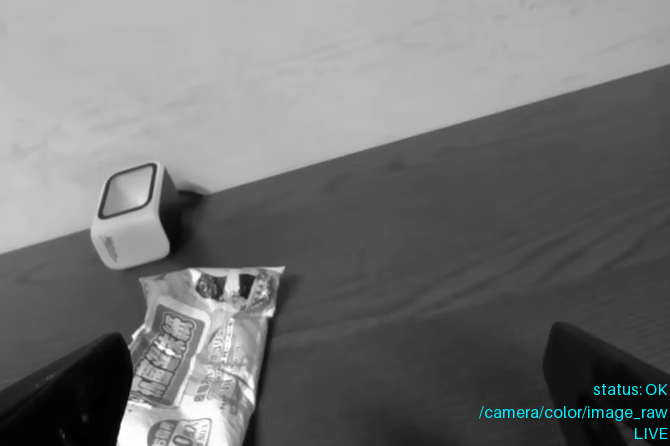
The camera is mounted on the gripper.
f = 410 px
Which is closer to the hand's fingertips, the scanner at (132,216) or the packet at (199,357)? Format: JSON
{"value": "packet"}
